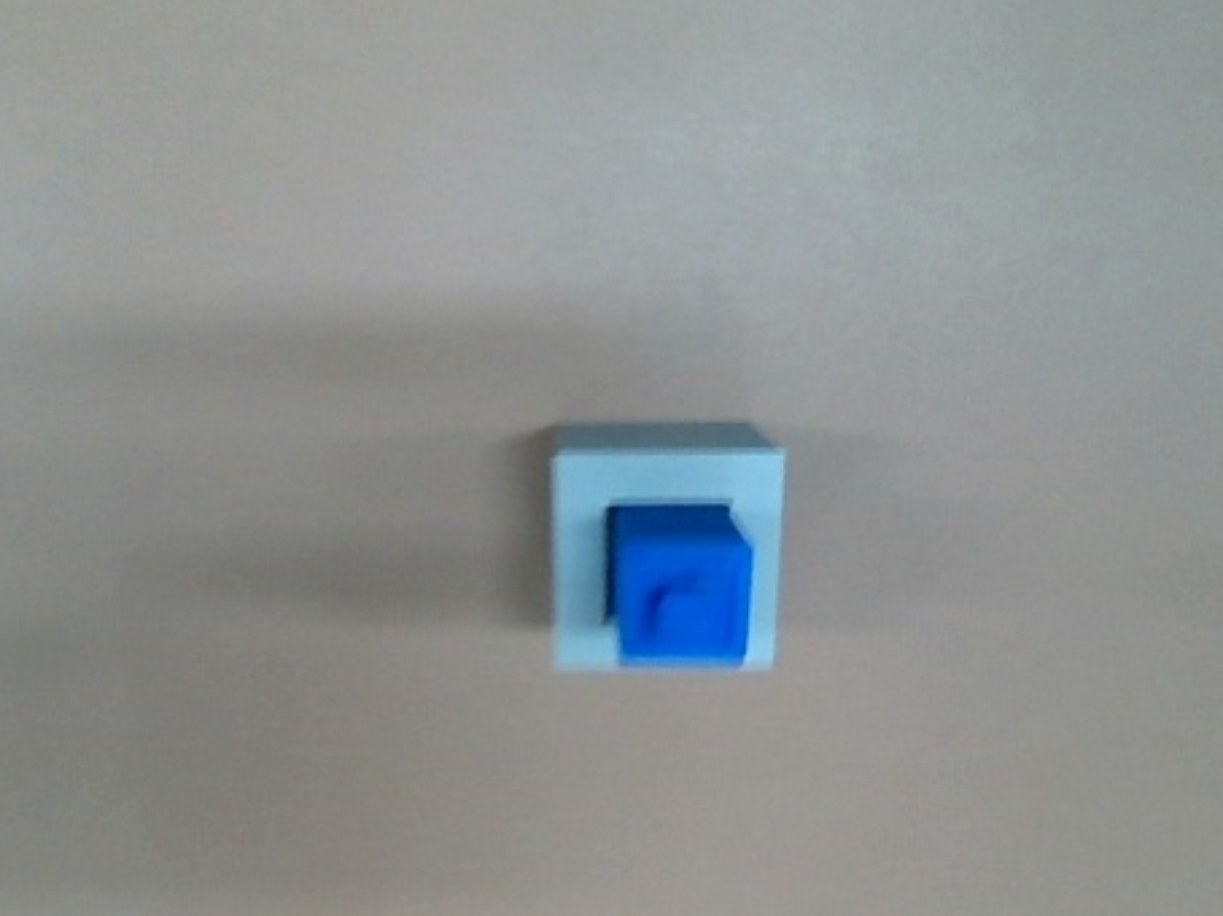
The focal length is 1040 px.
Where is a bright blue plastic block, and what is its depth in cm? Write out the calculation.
Pixel: (680, 569)
Edges: (681, 505), (681, 664)
Apparent span = 664 - 505 = 159 px
Real span ≈ 6.4 cm
Distance from the camera = focal length × real span / apparent span = 1040 × 6.4 / 159 = 41.9 cm
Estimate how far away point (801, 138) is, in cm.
45.4
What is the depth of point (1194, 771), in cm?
53.4
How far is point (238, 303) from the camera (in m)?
0.477
